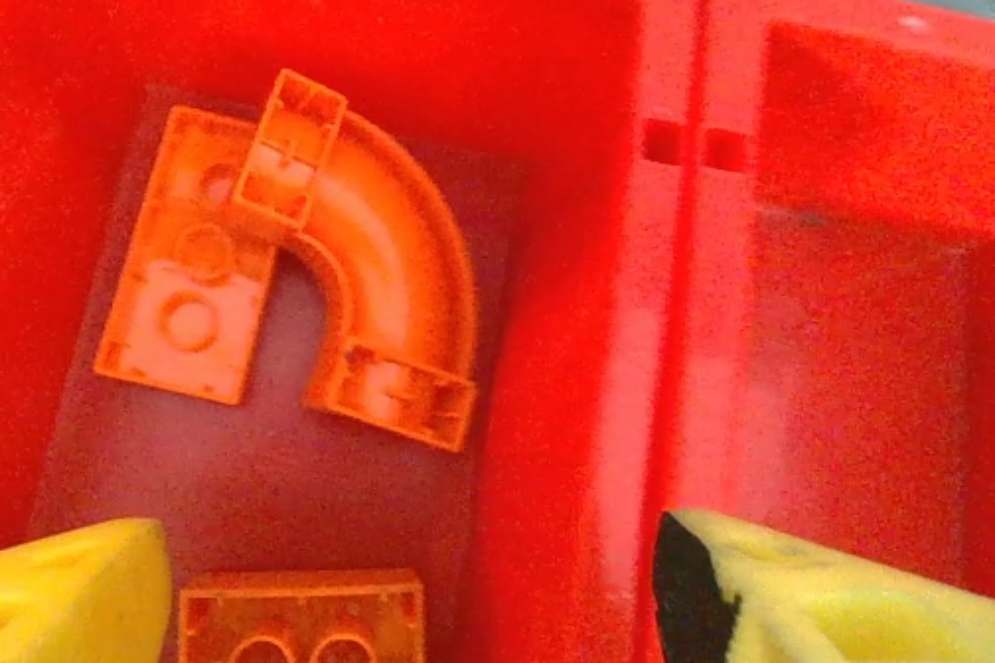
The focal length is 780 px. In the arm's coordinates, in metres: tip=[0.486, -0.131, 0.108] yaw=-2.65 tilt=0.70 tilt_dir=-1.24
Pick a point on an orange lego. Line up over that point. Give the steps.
Orange lego: at (285, 652)
Spot straight below the gripper: (354, 510)
Gap right in the image ≈ -0.015 m
Gap up in the image ≈ -0.025 m
Image right, in the arm's axes = (cos(yaw), sin(yaw)) = (cos(-2.65), sin(-2.65)) = (-0.882, -0.472)
Image up, in the arm's axes = (-sin(yaw), cos(yaw)) = (0.472, -0.882)
Move = gap right * image right + gap up * image up = -0.015 * (-0.882, -0.472) + (-0.025) * (0.472, -0.882) = (0.001, 0.029) m
Target = tip + move = (0.486, -0.131) + (0.001, 0.029) = (0.487, -0.102) m
Distance to move = sqrt(0.001^2 + 0.029^2) = 0.029 m
Lined up before the move (within 0.02 m)? 0.029 >= 0.02, so no
